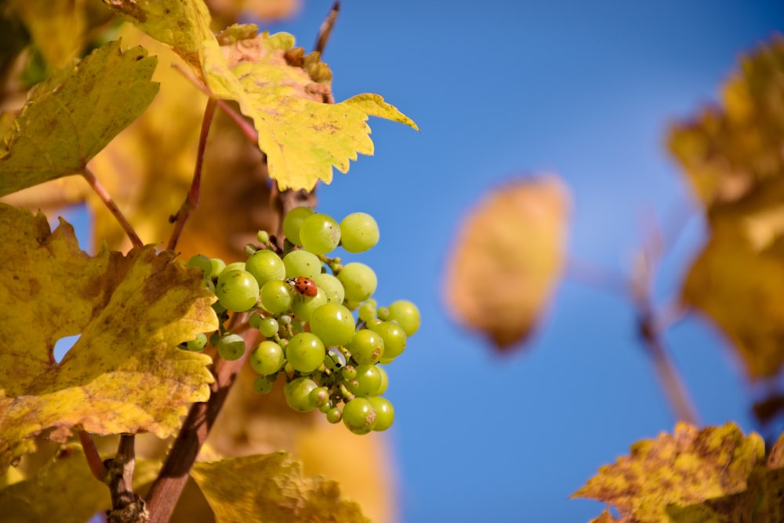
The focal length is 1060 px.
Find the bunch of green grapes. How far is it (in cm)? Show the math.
Location: (313, 317)
Endpoints: (259, 233), (389, 426)
Size in the image = √((389 − 259)² + (426 − 233)²) = 233 px
True size ≈ 6.5 cm
Depth = focal length × true size / size in the image = 1060 × 6.5 / 233 = 29.6 cm
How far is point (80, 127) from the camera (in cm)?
30.5
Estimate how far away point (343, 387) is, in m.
0.301
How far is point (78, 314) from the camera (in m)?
0.297
